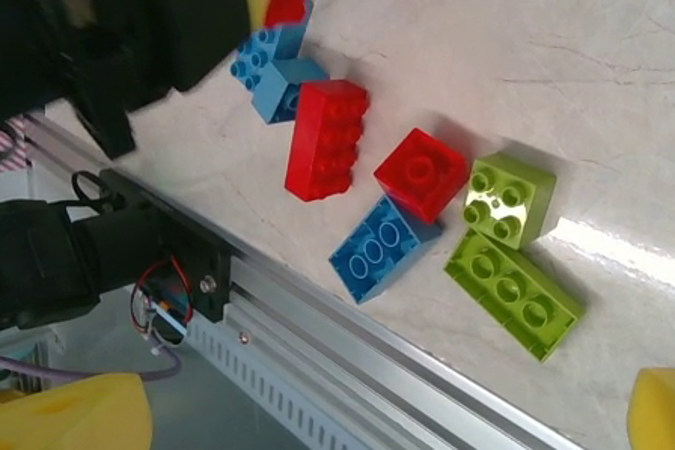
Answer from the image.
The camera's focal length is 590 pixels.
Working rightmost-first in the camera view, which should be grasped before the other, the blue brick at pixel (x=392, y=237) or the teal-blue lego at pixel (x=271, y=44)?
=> the blue brick
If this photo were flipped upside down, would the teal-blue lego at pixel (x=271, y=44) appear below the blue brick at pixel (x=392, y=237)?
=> yes
